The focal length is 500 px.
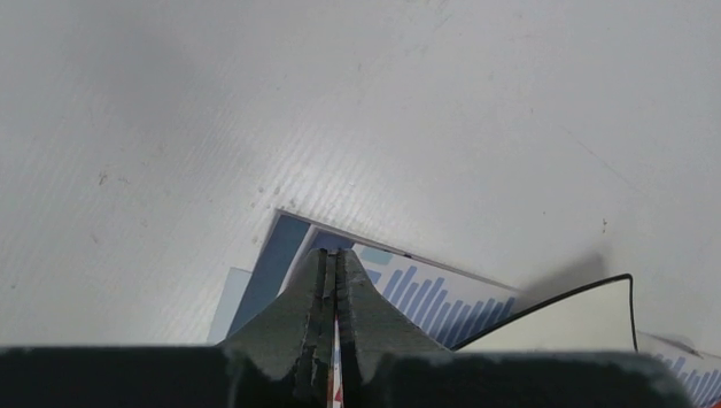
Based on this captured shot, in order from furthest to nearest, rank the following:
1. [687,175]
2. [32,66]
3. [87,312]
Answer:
[687,175]
[87,312]
[32,66]

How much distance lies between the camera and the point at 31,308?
309 millimetres

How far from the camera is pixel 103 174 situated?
0.30 m

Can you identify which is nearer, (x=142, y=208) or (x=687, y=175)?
(x=142, y=208)

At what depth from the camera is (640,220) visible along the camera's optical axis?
0.39m

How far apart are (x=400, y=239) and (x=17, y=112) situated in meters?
0.25

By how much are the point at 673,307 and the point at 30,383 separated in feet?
1.56

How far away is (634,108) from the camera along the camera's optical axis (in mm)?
362

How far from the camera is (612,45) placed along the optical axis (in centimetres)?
34.6

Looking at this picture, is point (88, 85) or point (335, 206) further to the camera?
point (335, 206)

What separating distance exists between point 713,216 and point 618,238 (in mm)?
86

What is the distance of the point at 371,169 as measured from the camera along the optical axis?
13.05 inches

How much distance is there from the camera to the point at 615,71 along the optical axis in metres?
0.35

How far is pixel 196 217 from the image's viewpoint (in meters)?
0.32

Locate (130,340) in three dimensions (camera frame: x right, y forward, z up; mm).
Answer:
(-154, 327, -90)

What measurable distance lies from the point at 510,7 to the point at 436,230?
0.15 m

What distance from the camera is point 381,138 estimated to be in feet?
1.07

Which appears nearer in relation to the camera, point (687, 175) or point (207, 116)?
point (207, 116)

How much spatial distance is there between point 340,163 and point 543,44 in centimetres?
15.6

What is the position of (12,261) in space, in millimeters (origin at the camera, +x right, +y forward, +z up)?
(-217, 300, -36)

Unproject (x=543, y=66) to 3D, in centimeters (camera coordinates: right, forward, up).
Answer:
(12.0, 33.8, 9.3)

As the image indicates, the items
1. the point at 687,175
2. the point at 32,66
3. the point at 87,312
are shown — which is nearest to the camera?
the point at 32,66

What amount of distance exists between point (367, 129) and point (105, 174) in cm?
16.5
